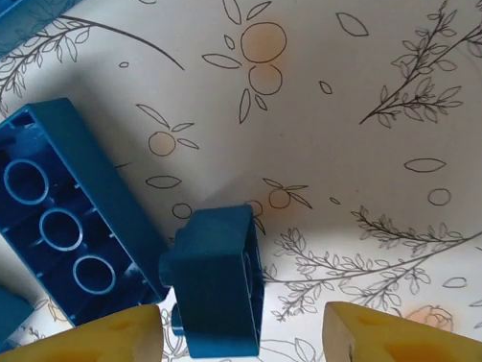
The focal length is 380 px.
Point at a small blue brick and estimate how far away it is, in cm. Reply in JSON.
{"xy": [217, 278], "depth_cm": 9.2}
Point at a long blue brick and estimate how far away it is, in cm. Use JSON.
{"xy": [54, 217], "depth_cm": 10.6}
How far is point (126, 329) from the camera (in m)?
0.076
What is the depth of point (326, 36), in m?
0.102
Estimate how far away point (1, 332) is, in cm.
11.9
